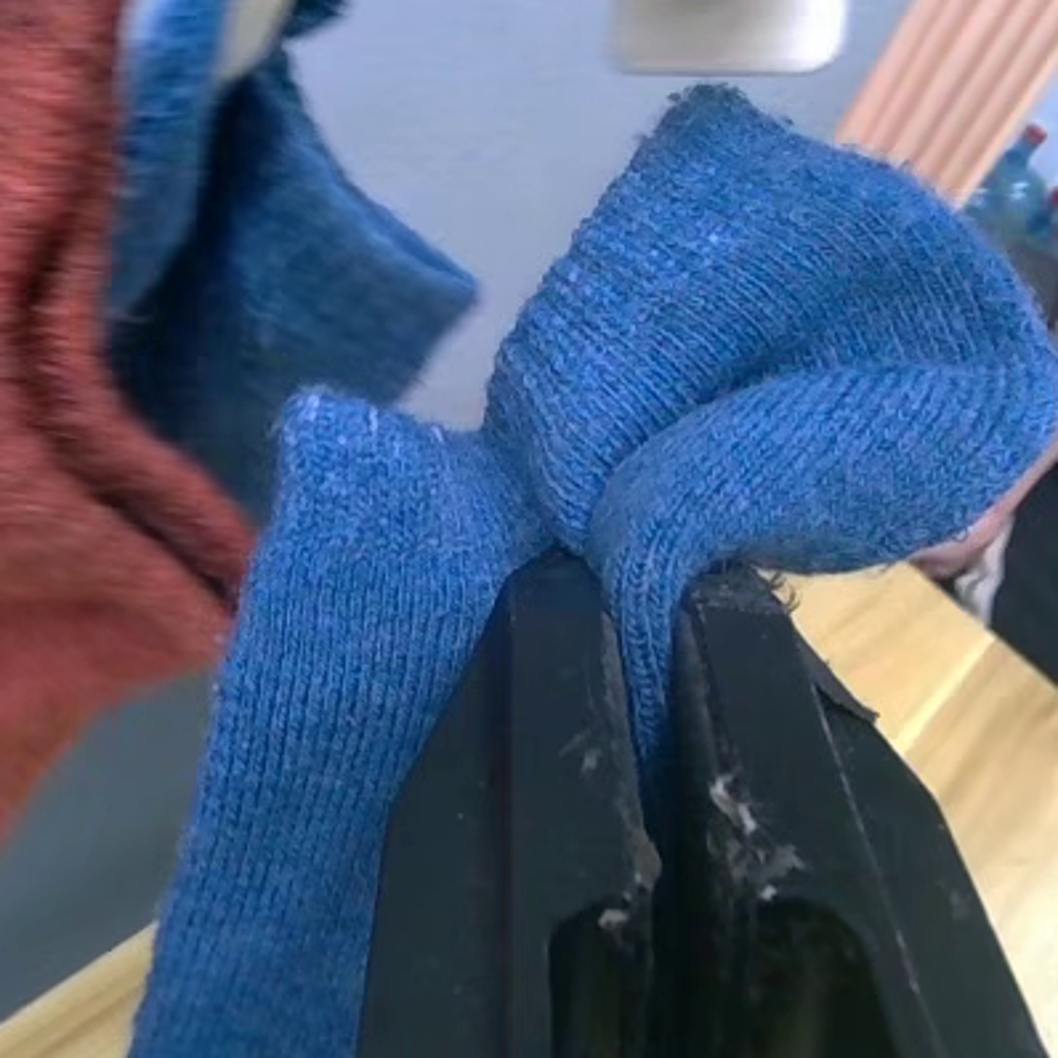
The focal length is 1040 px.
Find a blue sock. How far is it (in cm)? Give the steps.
Pixel: (777, 362)
Endpoints: (166, 903), (920, 188)
Span in pixels = sqrt((920 - 166)^2 + (903 - 188)^2) = 1039 px
Real span ≈ 8.7 cm
Distance from the camera = focal length * real span / span in pixels = 1040 * 8.7 / 1039 = 8.7 cm
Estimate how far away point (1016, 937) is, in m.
0.315
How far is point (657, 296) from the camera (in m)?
0.095
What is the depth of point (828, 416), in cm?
8.5
